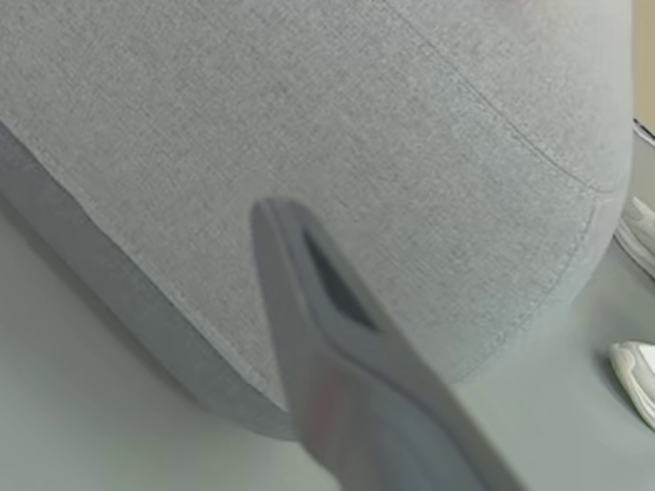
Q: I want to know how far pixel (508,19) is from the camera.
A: Depth: 448 mm.
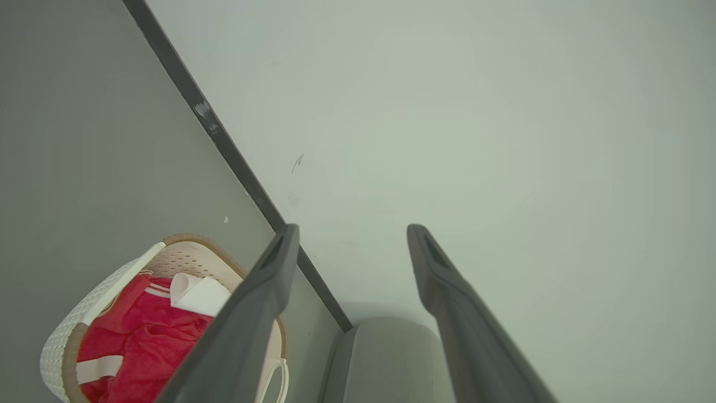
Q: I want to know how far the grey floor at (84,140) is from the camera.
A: Depth: 402 mm.
